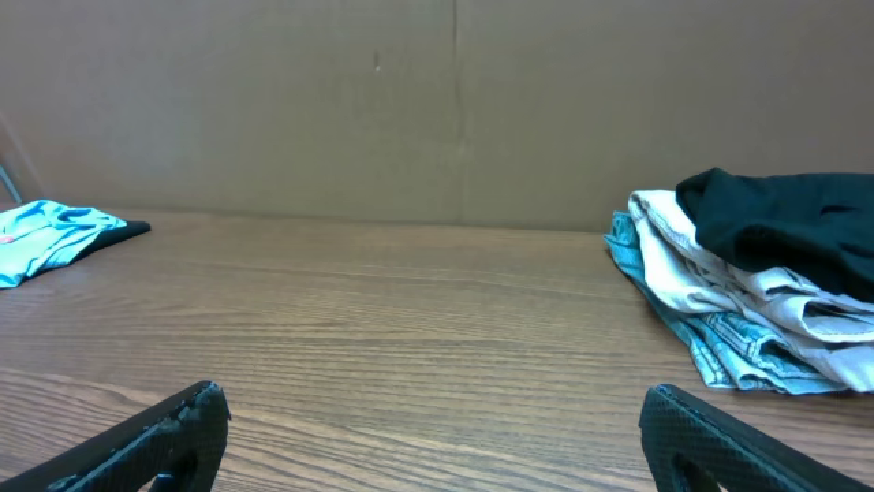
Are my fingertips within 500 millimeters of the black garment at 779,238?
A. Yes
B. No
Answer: A
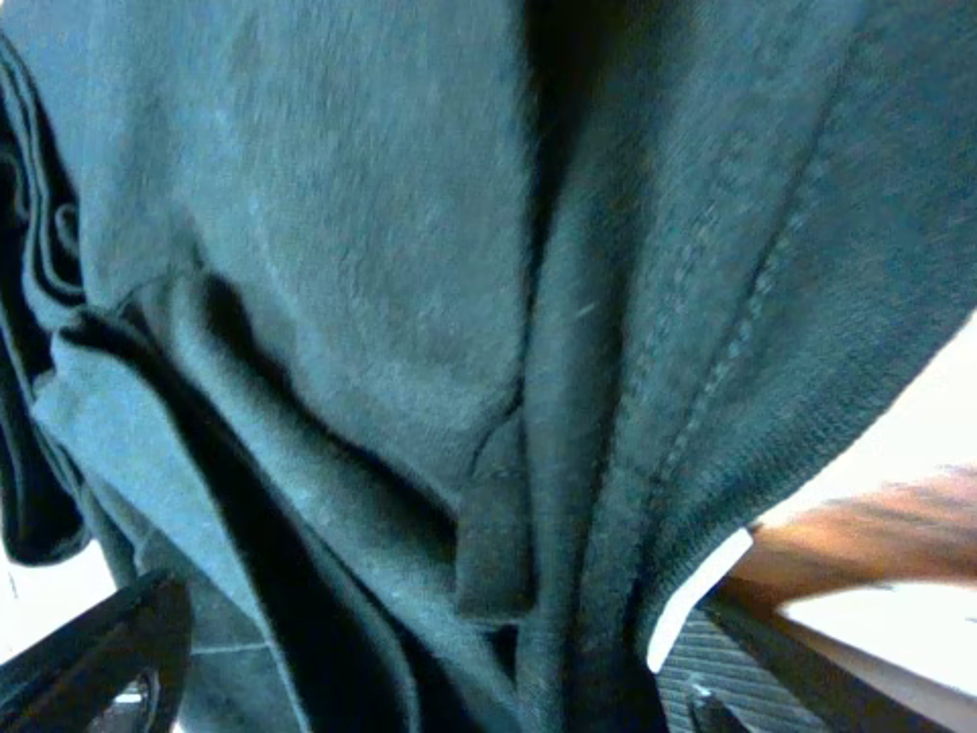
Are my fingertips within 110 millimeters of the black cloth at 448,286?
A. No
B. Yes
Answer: B
